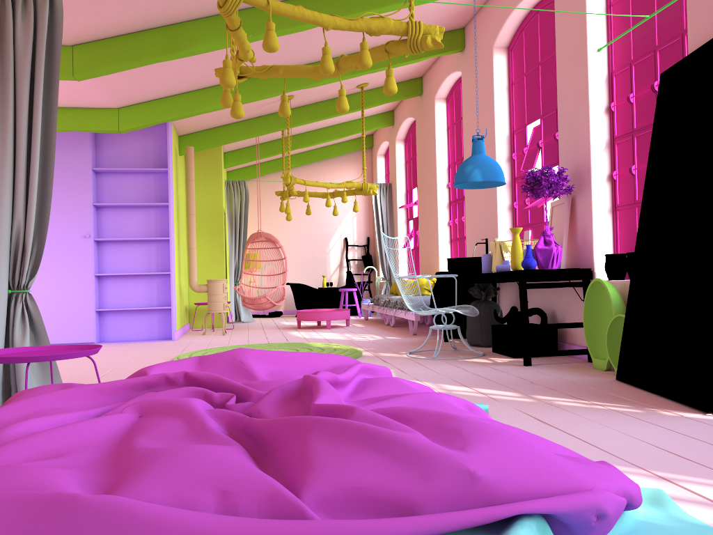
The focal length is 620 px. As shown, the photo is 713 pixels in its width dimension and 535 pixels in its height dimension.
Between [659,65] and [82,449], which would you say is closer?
[82,449]

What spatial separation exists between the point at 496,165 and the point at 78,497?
557cm

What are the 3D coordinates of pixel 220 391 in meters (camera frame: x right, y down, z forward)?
(-0.46, 0.40, 2.09)

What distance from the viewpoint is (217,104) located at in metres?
7.75

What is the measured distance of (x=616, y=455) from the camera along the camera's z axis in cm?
260

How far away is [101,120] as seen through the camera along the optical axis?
7.49 metres

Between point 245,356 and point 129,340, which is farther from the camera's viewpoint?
point 129,340

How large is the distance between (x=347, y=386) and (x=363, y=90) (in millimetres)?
8668

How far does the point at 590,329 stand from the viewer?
5.12 meters

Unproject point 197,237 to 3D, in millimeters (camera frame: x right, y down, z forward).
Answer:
(-2728, -642, 10588)

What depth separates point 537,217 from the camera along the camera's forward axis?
6851mm

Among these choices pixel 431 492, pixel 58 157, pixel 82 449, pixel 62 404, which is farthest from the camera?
pixel 58 157

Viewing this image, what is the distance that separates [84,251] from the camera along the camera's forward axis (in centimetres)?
818

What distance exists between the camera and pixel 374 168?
14.3 meters

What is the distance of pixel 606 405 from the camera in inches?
141

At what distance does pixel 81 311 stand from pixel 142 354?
188 centimetres

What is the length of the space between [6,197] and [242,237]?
825cm

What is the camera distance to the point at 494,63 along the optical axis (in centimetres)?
743

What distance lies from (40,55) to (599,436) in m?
3.88

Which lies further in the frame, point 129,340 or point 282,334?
point 282,334

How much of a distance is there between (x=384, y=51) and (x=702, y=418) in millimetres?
3001

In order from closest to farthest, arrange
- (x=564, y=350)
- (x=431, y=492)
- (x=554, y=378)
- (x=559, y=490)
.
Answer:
(x=431, y=492), (x=559, y=490), (x=554, y=378), (x=564, y=350)

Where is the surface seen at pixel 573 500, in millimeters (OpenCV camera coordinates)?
(482, 501, 1371)
